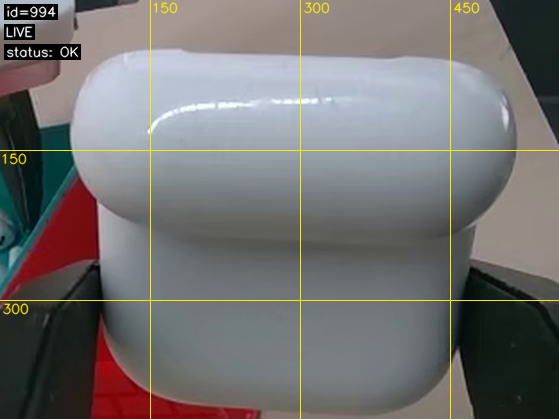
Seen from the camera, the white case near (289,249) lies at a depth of 0.089 m.
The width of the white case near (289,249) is 0.048 m.
